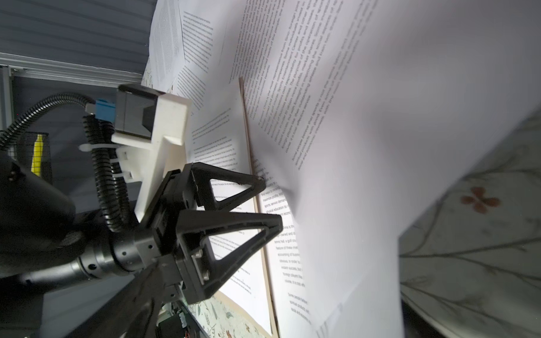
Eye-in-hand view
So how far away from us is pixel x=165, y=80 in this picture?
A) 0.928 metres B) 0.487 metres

B

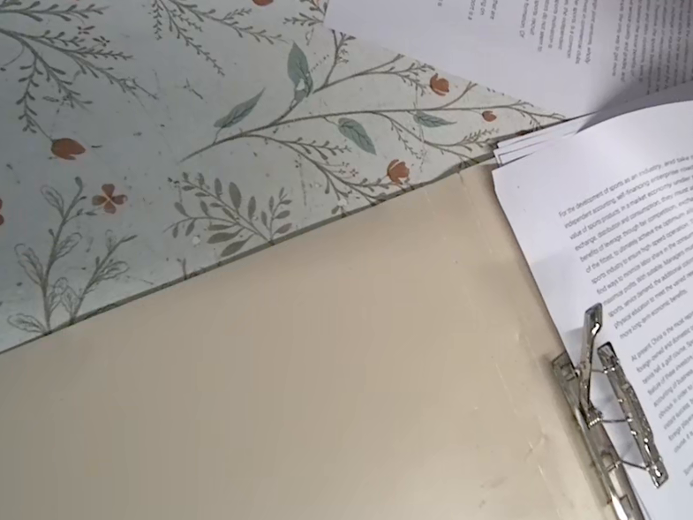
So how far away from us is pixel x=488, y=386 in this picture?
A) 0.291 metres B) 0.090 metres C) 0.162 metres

A

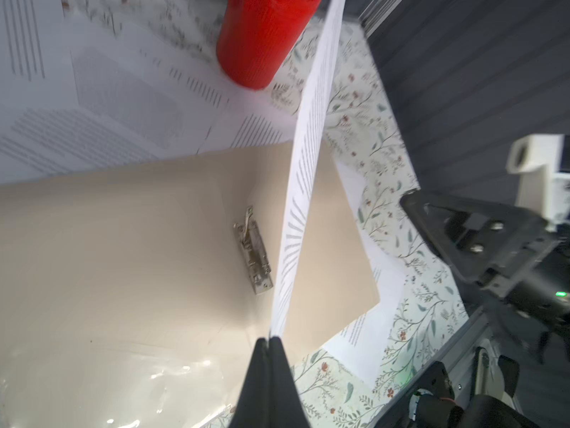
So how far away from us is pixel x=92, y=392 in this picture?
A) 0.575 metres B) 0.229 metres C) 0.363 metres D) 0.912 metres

B

